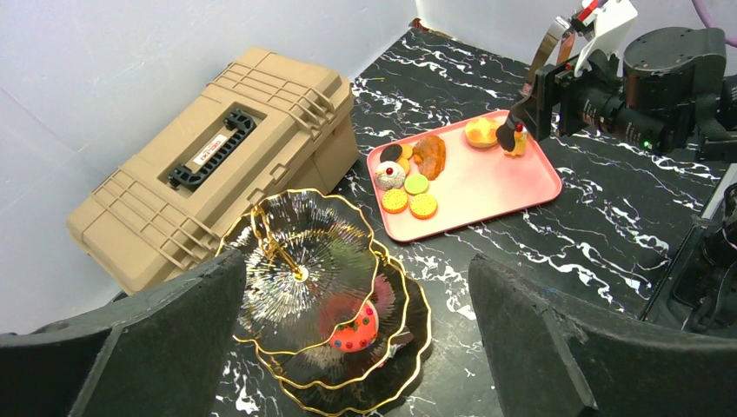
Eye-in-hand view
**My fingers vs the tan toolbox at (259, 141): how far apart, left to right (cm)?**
The TCP must translate sideways to align with the tan toolbox at (259, 141), by 14.3cm to the left.

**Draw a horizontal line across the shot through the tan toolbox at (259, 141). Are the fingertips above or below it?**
In the shot, the fingertips are below the tan toolbox at (259, 141).

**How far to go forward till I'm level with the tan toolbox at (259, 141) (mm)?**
The remaining forward travel before the fingers are even with the tan toolbox at (259, 141) is 337mm.

